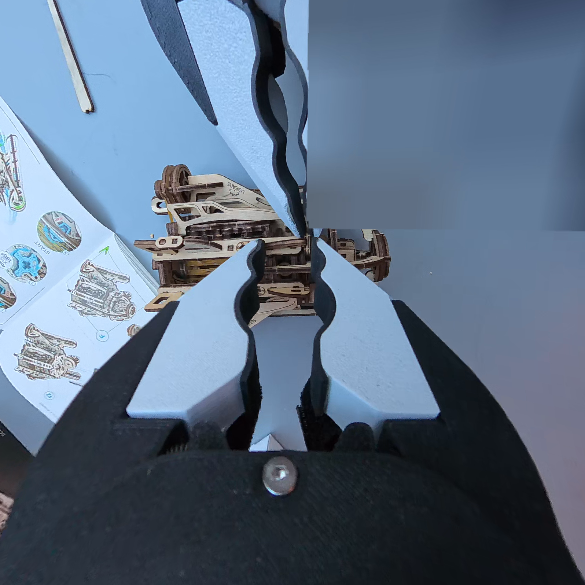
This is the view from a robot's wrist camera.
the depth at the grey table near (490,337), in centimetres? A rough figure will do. 24 centimetres
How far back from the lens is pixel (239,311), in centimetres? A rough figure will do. 9 centimetres
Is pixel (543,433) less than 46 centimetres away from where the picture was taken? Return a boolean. True
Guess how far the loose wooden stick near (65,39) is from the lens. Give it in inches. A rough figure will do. 8 inches
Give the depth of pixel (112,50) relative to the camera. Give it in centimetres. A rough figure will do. 20 centimetres
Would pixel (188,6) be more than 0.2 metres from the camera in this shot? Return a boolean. False
